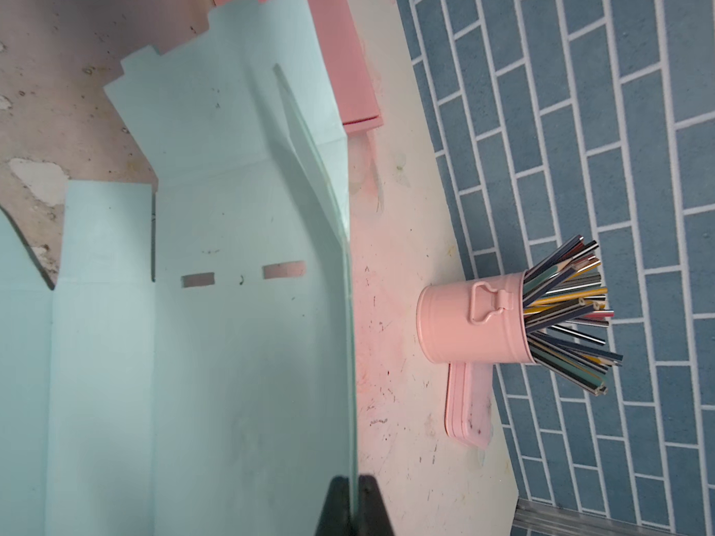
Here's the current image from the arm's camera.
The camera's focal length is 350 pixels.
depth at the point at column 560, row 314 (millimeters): 319
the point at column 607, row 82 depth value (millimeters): 429
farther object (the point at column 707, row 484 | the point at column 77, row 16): point at column 707, row 484
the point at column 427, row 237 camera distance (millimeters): 470
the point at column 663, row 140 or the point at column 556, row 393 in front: point at column 663, row 140
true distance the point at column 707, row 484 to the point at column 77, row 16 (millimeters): 820
